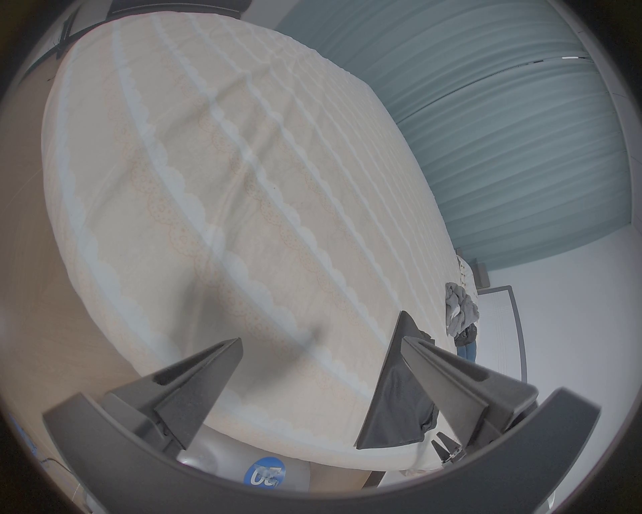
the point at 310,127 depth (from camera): 23cm.
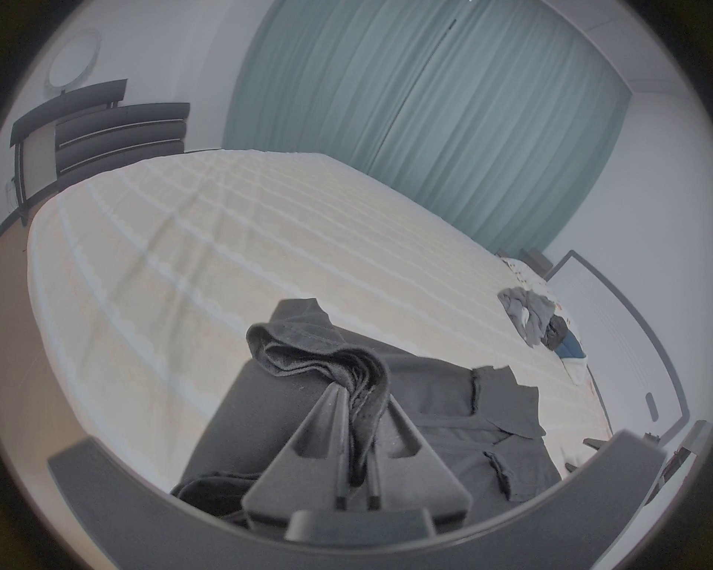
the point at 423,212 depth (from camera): 102cm.
